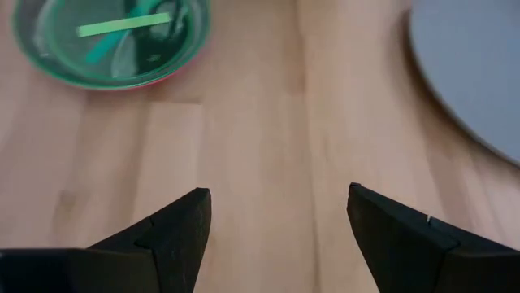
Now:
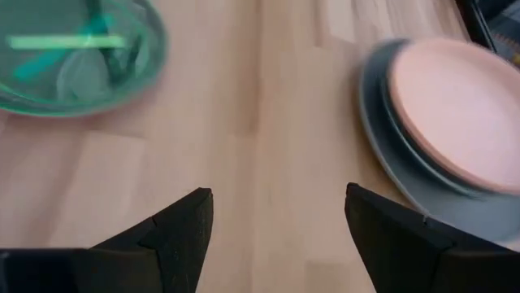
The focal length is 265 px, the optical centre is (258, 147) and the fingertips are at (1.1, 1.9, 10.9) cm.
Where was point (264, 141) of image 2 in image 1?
[315, 97]
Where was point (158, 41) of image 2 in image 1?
[202, 10]
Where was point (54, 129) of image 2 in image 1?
[123, 103]
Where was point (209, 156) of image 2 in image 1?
[263, 117]
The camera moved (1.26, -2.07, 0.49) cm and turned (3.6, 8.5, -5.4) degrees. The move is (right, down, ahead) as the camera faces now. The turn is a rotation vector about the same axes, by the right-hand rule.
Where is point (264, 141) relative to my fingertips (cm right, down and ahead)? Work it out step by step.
Same point in image 1: (315, 97)
Lens distortion: small
With the camera's turn undone = (315, 97) rotated by (-3.6, -8.5, 5.4) degrees = (278, 119)
Shift in y = 119 − 141 = -22 px
Pixels from centre = 119 − 147 = -28 px
Depth = (focal length × move down − pixels from centre × move ahead) ÷ shift = (265 × (-2.07) − (-28) × 0.49) ÷ (-22) = (-548.55 − (-13.72)) ÷ (-22) = -534.83 ÷ (-22) = 24.3 cm
Right of the camera = (x − centre x) × depth ÷ focal length = (264 − 258) × 24.3 ÷ 265 = 0.6 cm
Down from the camera = (y − centre y) × depth ÷ focal length = (141 − 147) × 24.3 ÷ 265 = -0.6 cm
From the fingertips = (right, down, depth) − fingertips = (0.6, -0.6, 24.3) − (1.1, 1.9, 10.9) = (-0.5, -2.5, 13.4) cm
Would the fingertips close on that exact spot? no
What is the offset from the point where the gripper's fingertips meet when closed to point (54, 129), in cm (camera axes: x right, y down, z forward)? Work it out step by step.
Same point in image 1: (123, 103)
Lens distortion: small
With the camera's turn undone = (123, 103) rotated by (-3.6, -8.5, 5.4) degrees = (75, 101)
Shift in y = 101 − 129 = -28 px
Pixels from centre = 101 − 147 = -46 px
Depth = (focal length × move down − pixels from centre × move ahead) ÷ shift = (265 × (-2.07) − (-46) × 0.49) ÷ (-28) = (-548.55 − (-22.54)) ÷ (-28) = -526.01 ÷ (-28) = 18.8 cm
Right of the camera = (x − centre x) × depth ÷ focal length = (54 − 258) × 18.8 ÷ 265 = -14.5 cm
Down from the camera = (y − centre y) × depth ÷ focal length = (129 − 147) × 18.8 ÷ 265 = -1.3 cm
From the fingertips = (right, down, depth) − fingertips = (-14.5, -1.3, 18.8) − (1.1, 1.9, 10.9) = (-15.6, -3.2, 7.9) cm
Would the fingertips close on that exact spot? no
